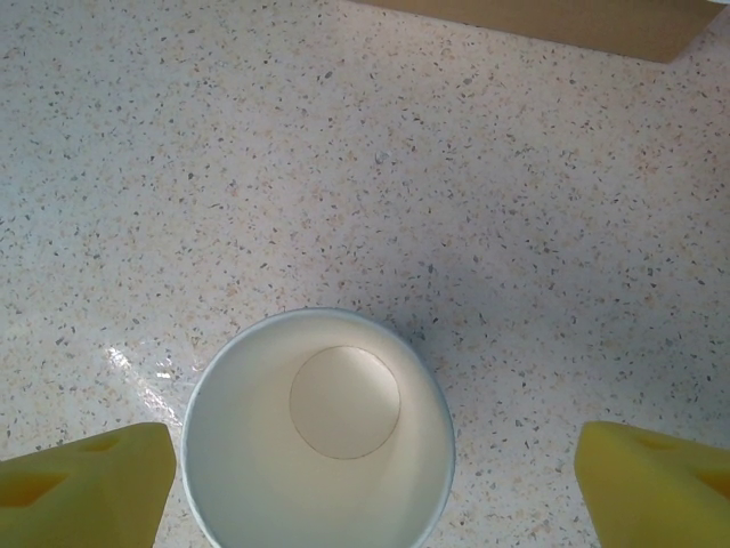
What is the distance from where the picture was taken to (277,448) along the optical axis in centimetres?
21.4

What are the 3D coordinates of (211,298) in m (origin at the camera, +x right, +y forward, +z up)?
(-0.091, 0.261, -0.012)

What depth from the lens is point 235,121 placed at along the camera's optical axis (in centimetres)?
27.5

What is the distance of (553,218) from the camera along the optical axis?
0.257 meters

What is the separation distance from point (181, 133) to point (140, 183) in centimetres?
4.0

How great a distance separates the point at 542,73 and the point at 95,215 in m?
0.286

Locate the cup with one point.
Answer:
(331, 343)

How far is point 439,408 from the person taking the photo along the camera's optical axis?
0.145 meters

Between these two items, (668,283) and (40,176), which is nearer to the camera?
(668,283)

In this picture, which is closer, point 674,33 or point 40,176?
point 674,33

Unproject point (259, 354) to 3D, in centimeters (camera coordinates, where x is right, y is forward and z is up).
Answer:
(-4.1, 17.2, -2.9)

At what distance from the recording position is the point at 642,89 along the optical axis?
265 millimetres

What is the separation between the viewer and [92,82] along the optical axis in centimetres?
28.4

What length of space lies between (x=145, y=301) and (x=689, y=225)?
1.046ft

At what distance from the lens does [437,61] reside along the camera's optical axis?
0.274m

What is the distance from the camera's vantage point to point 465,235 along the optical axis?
0.848 feet

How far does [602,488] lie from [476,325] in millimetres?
169
